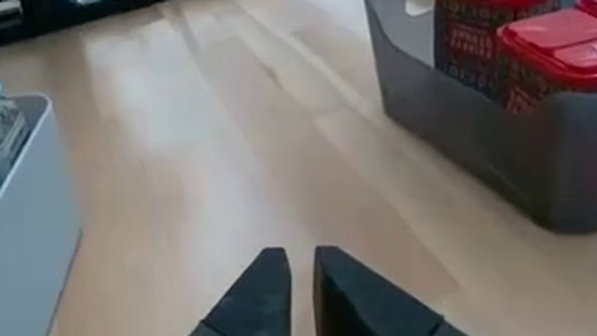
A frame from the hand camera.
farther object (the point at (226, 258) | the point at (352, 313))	The point at (226, 258)
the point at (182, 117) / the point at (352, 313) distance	37.0 cm
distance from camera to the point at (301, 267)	29.6 cm
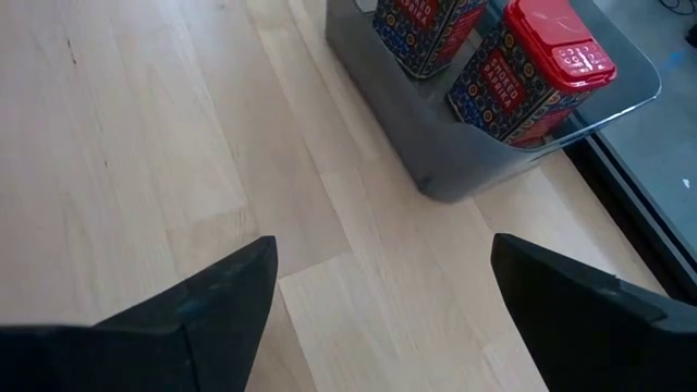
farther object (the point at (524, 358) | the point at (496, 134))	The point at (496, 134)
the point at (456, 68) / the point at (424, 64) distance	4.1 cm
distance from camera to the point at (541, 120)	21.3 cm
